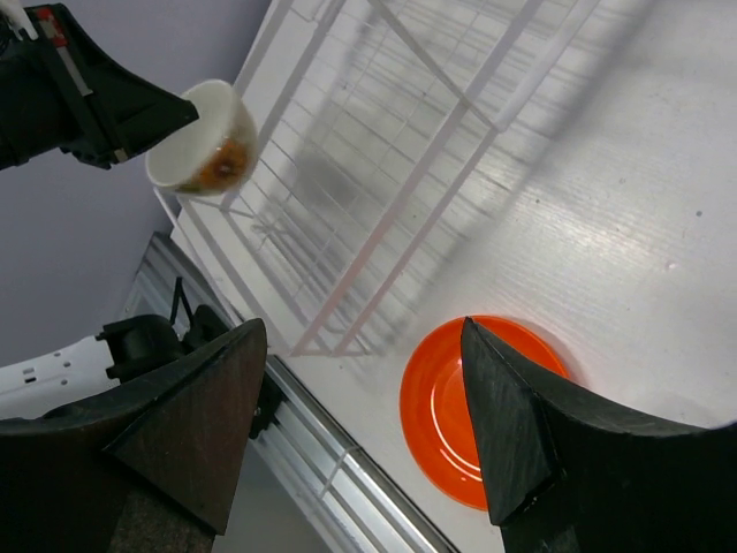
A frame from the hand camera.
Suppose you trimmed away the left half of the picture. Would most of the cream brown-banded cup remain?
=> no
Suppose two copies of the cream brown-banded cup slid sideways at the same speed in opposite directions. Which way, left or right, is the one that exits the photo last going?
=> right
